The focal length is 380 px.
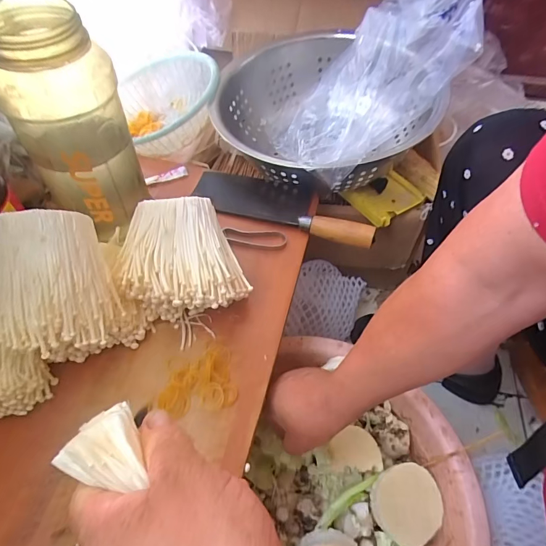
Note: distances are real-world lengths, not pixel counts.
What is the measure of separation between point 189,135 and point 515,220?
540mm

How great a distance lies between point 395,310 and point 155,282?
0.231m

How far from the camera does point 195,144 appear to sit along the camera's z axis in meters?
0.676

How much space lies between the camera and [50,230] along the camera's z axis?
0.339m

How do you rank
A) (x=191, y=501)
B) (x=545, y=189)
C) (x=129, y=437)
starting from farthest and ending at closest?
(x=545, y=189) → (x=129, y=437) → (x=191, y=501)

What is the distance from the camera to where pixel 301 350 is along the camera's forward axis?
54.7 centimetres

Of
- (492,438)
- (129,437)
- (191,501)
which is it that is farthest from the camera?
(492,438)

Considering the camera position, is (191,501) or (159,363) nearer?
(191,501)

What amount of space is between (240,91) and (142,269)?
452mm

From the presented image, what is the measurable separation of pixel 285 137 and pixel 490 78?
537mm

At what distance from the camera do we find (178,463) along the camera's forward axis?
16.9cm

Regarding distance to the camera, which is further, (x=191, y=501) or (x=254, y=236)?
(x=254, y=236)

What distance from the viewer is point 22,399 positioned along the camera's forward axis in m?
0.364

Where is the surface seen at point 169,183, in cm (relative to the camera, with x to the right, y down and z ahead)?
(-15.7, -13.5, 57.8)

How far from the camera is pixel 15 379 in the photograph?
35.7 centimetres

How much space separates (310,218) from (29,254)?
33.0 centimetres

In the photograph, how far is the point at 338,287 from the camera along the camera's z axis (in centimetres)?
68.8

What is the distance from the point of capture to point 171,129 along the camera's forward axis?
1.947 ft

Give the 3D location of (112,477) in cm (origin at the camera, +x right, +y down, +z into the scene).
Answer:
(-7.5, 9.5, 17.8)

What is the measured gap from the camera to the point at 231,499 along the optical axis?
0.156 meters

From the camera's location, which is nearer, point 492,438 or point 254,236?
point 254,236

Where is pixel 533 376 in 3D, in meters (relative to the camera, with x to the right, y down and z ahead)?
(0.333, 0.132, 0.488)

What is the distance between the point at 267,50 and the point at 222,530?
759 millimetres
